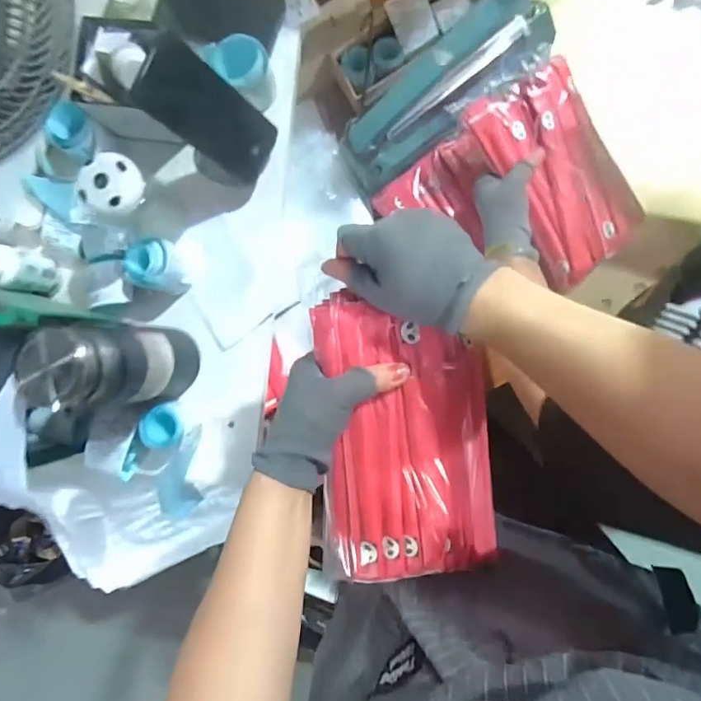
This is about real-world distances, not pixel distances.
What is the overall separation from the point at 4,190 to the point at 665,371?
2.253ft

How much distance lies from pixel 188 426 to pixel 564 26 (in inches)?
32.19

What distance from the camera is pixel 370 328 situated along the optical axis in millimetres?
377

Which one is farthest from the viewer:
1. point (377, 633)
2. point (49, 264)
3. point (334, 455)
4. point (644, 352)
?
point (49, 264)

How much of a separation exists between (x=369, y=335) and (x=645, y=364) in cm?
18.4

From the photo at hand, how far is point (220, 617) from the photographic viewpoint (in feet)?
1.05

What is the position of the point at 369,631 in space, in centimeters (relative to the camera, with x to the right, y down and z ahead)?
(1.8, 26.4, 46.1)

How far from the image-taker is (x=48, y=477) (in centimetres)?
90.6

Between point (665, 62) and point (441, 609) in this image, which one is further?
point (665, 62)

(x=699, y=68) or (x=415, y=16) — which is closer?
(x=415, y=16)

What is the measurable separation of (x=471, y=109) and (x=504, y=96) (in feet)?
0.13

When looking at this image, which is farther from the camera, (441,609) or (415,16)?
(415,16)

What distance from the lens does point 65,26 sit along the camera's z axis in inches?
21.24

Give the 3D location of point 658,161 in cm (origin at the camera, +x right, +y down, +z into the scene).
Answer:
(48.5, -29.7, 76.7)

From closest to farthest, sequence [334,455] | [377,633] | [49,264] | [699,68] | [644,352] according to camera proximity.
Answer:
[644,352]
[334,455]
[377,633]
[49,264]
[699,68]

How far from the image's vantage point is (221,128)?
1.749 feet

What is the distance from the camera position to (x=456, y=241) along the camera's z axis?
340 mm

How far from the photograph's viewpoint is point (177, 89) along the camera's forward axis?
48.4 centimetres

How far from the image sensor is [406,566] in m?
0.41

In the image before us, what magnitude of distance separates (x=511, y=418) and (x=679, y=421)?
36.3 centimetres

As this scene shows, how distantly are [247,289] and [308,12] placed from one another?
34.4 cm

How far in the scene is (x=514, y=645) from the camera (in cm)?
34.6

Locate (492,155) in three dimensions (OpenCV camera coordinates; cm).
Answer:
(16.7, -23.1, 57.3)
